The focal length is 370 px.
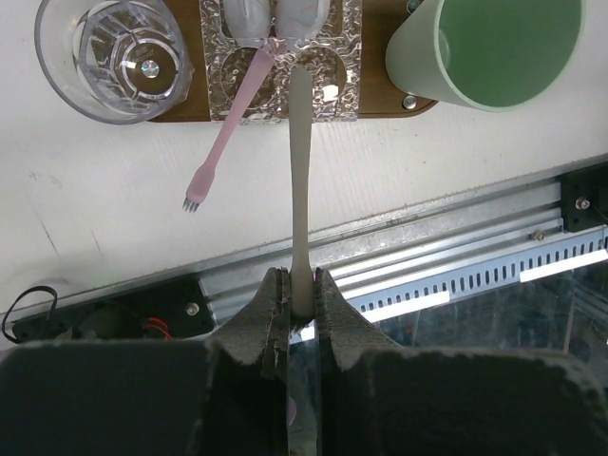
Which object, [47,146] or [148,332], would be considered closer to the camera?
[47,146]

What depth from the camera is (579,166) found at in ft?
1.318

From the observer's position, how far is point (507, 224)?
41.5 centimetres

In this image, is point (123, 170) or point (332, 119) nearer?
point (332, 119)

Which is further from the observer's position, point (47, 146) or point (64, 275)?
point (64, 275)

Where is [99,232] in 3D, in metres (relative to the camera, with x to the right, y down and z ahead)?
(-0.202, 0.000, 0.364)

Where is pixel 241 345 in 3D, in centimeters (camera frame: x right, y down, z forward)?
(-1.2, 2.2, 7.3)

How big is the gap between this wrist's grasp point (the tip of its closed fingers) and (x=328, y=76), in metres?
0.154

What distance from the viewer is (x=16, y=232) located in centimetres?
35.6

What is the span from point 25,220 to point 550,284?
579 mm

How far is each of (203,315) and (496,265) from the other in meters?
0.337

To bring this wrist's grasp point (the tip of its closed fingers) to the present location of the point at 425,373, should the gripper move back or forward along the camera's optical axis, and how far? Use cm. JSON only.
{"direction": "back", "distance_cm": 11.8}

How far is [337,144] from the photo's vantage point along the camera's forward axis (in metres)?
0.363

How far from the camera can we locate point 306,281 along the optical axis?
137mm

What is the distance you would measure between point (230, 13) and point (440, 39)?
0.198m

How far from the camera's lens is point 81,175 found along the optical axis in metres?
0.346

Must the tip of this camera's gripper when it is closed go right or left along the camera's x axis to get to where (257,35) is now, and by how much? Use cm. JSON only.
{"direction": "left", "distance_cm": 2.9}

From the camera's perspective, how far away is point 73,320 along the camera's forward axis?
0.374 meters

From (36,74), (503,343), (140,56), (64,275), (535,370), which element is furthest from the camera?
(503,343)

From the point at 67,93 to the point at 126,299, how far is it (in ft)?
0.751

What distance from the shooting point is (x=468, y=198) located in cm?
40.0

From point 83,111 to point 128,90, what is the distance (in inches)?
3.35

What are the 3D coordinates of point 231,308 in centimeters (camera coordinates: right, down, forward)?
(-8.0, 8.4, 41.0)

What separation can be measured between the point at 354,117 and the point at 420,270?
0.748 ft

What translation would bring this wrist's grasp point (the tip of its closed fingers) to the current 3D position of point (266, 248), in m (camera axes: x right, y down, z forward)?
(-0.040, -0.001, 0.242)

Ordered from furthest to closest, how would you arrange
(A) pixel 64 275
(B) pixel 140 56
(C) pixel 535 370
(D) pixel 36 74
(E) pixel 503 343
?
1. (E) pixel 503 343
2. (A) pixel 64 275
3. (D) pixel 36 74
4. (B) pixel 140 56
5. (C) pixel 535 370

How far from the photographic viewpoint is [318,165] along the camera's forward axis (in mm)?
367
